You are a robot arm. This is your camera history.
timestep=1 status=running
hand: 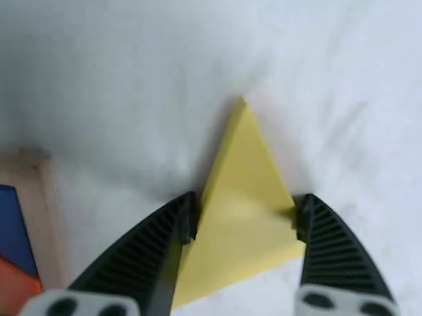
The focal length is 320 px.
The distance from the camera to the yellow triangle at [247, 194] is 10.8 cm.
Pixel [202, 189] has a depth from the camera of 11.2 cm.
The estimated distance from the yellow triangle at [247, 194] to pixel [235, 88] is 3.7 cm.
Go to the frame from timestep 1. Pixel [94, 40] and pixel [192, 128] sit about 3.6 cm from each other.
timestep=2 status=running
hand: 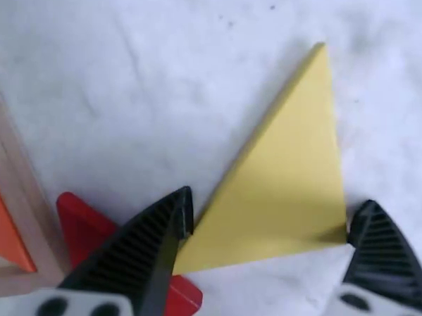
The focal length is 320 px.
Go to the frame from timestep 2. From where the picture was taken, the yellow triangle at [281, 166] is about 10.6 cm away.
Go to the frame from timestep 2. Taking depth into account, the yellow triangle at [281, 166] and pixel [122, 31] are 6.6 cm apart.
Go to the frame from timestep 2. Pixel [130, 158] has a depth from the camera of 11.5 cm.
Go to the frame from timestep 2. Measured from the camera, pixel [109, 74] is 10.4 cm away.
